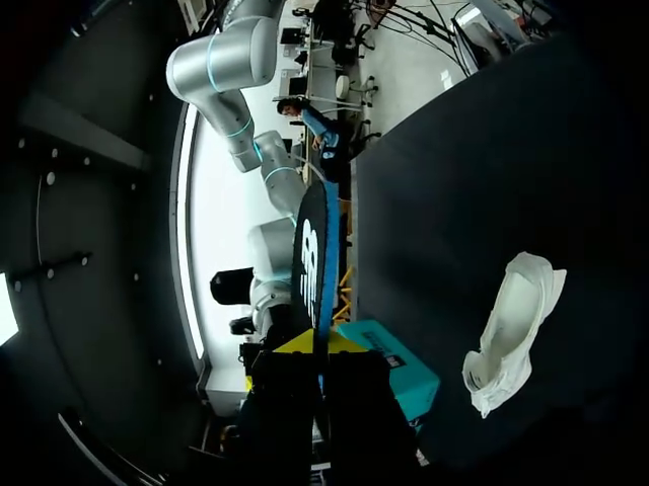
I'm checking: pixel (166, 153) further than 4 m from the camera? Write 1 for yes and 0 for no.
0
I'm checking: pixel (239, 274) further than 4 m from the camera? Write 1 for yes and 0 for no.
0
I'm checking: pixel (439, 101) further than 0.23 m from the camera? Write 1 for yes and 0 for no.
1
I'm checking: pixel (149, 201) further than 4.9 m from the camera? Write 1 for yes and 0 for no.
0
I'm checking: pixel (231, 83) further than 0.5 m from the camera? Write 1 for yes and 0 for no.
0
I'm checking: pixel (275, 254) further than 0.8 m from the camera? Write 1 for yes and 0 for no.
0
